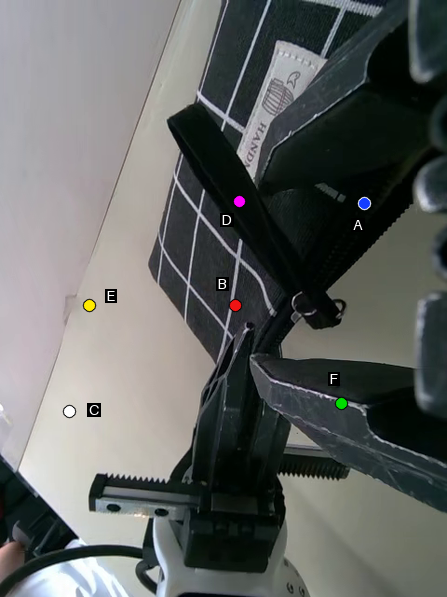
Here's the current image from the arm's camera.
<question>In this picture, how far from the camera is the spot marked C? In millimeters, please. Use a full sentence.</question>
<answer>The spot marked C appears at a camera distance of 383 millimeters.</answer>
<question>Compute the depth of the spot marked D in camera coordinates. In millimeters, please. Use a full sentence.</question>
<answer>The camera sees the spot marked D at a depth of 91 millimeters.</answer>
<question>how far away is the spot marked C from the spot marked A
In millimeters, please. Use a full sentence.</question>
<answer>The distance from the spot marked A to the spot marked C is 374 millimeters.</answer>
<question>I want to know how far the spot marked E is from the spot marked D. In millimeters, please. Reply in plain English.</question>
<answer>Straight-line distance, the spot marked E to the spot marked D: 234 millimeters.</answer>
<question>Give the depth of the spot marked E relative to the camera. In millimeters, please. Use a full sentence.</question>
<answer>In camera coordinates, the spot marked E has a depth of 295 millimeters.</answer>
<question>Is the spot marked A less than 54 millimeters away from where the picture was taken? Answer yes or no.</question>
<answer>no</answer>
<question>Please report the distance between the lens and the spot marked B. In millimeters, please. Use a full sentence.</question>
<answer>The spot marked B sits 173 millimeters from the camera.</answer>
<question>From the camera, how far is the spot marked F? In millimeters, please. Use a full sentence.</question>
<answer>The estimated depth of the spot marked F from the camera is 61 millimeters.</answer>
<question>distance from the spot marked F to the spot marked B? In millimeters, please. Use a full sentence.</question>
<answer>Between the spot marked F and the spot marked B, the distance is 114 millimeters.</answer>
